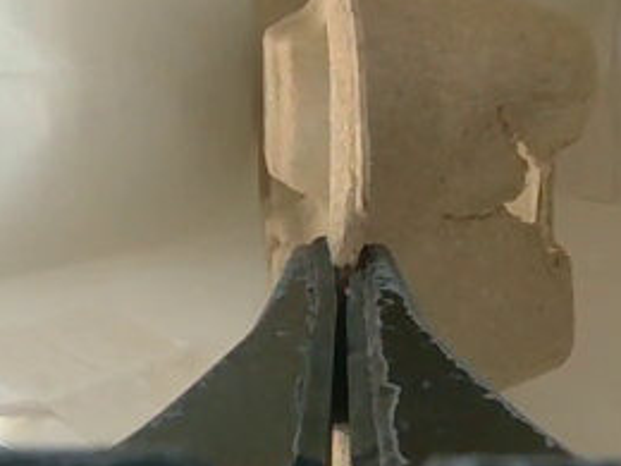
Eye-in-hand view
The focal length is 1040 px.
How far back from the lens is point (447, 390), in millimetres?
92 millimetres, roughly.
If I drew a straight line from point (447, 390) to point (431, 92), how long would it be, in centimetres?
They're about 7.7 centimetres apart.
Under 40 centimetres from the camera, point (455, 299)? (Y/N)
Y
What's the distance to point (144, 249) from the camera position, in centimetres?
Somewhere near 28.6 centimetres.
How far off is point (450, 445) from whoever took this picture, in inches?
It's about 3.1 inches away.
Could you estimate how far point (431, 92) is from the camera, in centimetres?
Depth: 16.0 centimetres.
